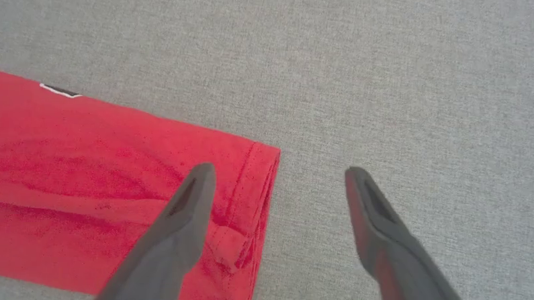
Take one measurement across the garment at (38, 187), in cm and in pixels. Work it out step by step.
Real span ≈ 12.6 cm
Opposite edges: (16, 278), (63, 90)
Span in pixels = √((63 - 16)² + (278 - 90)²) = 194 px
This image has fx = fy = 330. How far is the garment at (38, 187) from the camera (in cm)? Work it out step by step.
Distance from the camera = focal length × real span / span in pixels = 330 × 12.6 / 194 = 21.4 cm
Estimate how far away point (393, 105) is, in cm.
23.1
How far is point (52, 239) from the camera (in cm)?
21.1
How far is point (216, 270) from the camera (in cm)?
19.6
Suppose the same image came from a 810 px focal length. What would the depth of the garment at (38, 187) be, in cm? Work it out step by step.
Distance from the camera = focal length × real span / span in pixels = 810 × 12.6 / 194 = 52.6 cm
